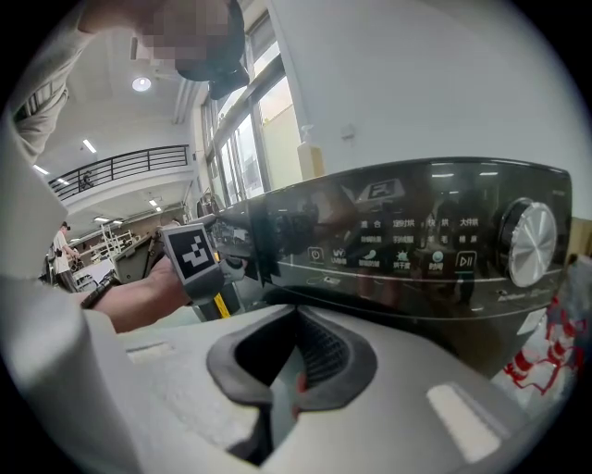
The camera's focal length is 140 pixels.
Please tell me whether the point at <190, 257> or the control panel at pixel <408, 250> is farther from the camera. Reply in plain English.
When the point at <190, 257> and the control panel at pixel <408, 250> are compared by camera distance, the farther is the point at <190, 257>.
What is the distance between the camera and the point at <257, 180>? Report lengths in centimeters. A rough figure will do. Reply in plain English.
The point at <257, 180> has a depth from the camera of 201 centimeters.
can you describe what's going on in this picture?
it's a fisheye view from a gripper held up close to a dark, glossy appliance panel with a knob and lit icons. someone is leaning in from the top left, and behind them there's a big indoor space with tall windows, a railed upper level and another person in the background. some red and white things are at the right edge.
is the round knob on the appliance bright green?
no, the knob is silver with a dark rim.
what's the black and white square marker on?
a grey gripper-like device
